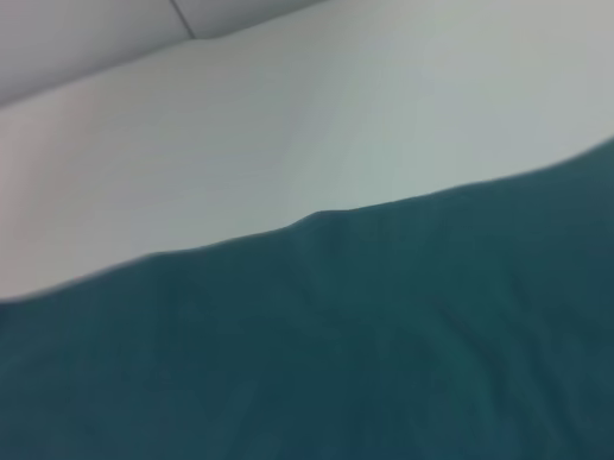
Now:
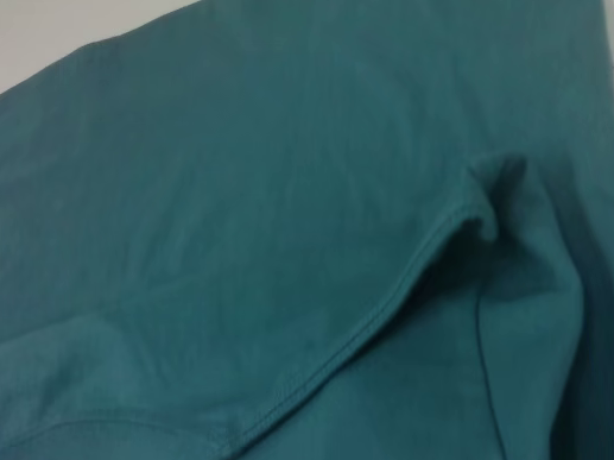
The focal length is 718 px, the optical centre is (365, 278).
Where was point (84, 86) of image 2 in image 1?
[151, 294]
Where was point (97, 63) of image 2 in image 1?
[166, 273]
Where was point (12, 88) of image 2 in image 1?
[74, 282]
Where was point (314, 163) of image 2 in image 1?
[389, 425]
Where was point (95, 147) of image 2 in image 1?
[159, 363]
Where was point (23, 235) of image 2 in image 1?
[74, 448]
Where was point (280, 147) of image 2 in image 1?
[354, 401]
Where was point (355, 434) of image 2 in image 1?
out of view
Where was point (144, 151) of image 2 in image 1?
[210, 377]
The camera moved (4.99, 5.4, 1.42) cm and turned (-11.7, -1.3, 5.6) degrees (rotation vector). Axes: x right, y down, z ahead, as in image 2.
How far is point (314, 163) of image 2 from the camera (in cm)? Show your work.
In image 1: (389, 425)
Lens distortion: small
Corrected for the turn = (389, 425) rotated by (11.7, 1.3, -5.6) degrees = (412, 273)
Disparity in y = 273 - 163 = 110 px
Pixels from centre = 273 - 278 = -5 px
Depth = (focal length × move down - pixels from centre × move ahead) / disparity = (718 × 5.4 - (-5) × 1.42) / 110 = (3877.2 - (-7.1)) / 110 = 3884.3 / 110 = 35.3 cm
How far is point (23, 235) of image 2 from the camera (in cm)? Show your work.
In image 1: (74, 448)
Lens distortion: small
Corrected for the turn = (74, 448) rotated by (11.7, 1.3, -5.6) degrees = (111, 323)
Disparity in x = 111 - 23 = 88 px
Pixels from centre = 111 - 365 = -254 px
Depth = (focal length × move right - pixels from centre × move ahead) / disparity = (718 × 4.99 - (-254) × 1.42) / 88 = (3582.82 - (-360.68)) / 88 = 3943.5 / 88 = 44.8 cm
